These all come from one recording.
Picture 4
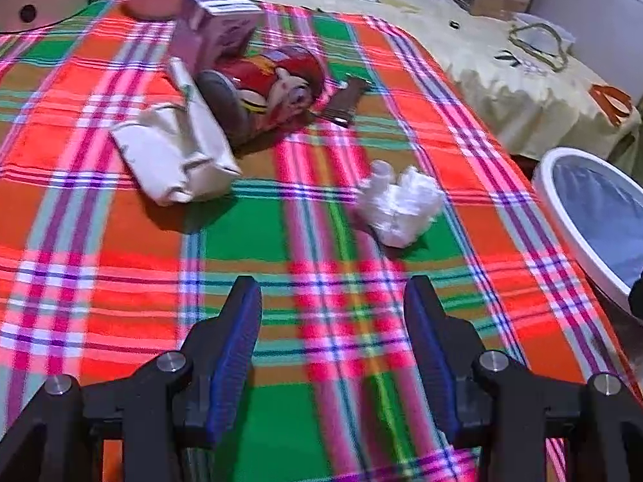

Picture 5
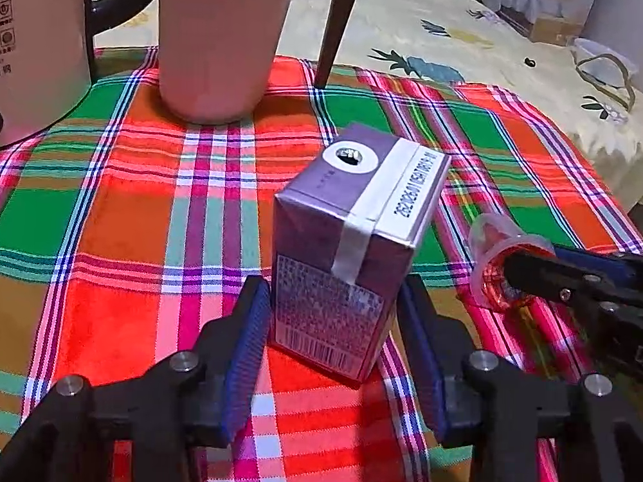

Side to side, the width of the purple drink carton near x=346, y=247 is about 3.8 centimeters.
